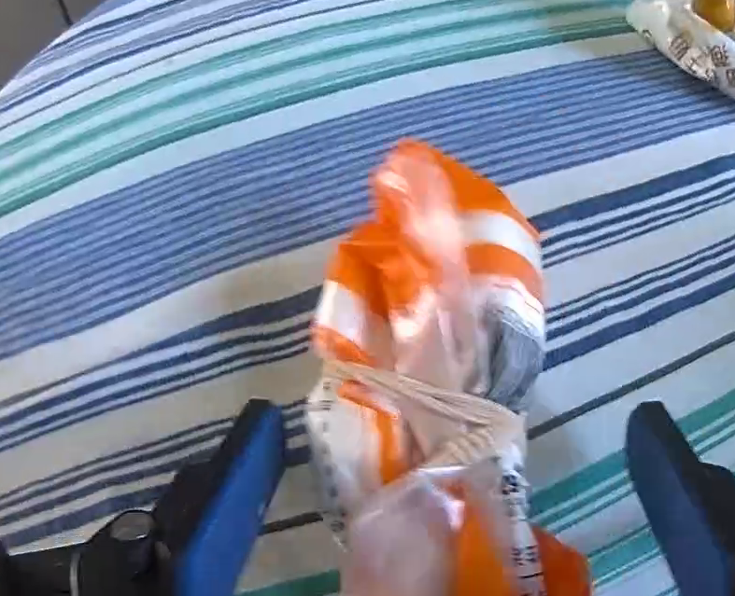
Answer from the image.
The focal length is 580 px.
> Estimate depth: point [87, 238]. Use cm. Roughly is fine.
18cm
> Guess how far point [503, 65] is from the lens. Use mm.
206mm
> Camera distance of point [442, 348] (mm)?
105mm
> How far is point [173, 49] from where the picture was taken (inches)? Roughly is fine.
9in
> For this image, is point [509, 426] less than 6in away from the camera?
yes
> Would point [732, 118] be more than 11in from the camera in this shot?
no
